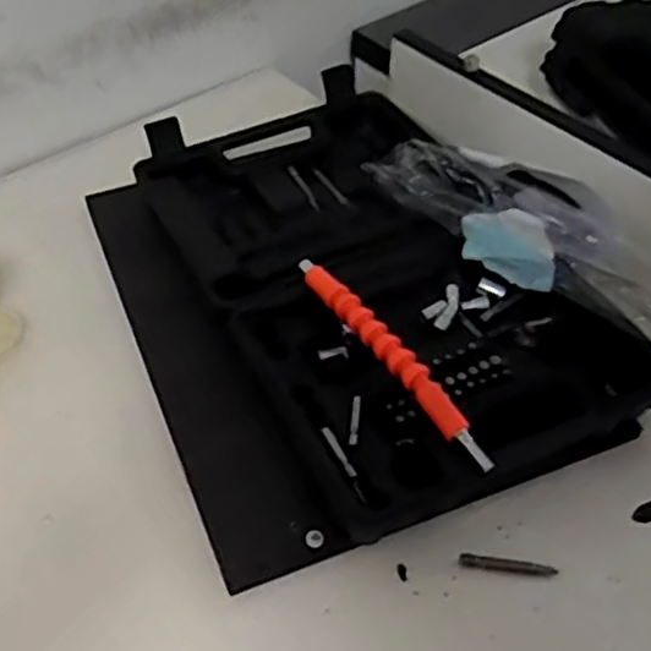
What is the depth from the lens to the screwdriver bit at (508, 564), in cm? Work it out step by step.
Opposite edges: (458, 559), (558, 573)
Real size across the line of sight ≈ 5.2 cm
Apparent size = √((558 - 458)² + (573 - 559)²) = 101 px
Focal length ≈ 800 px
Depth = focal length × real size / apparent size = 800 × 5.2 / 101 = 41.2 cm
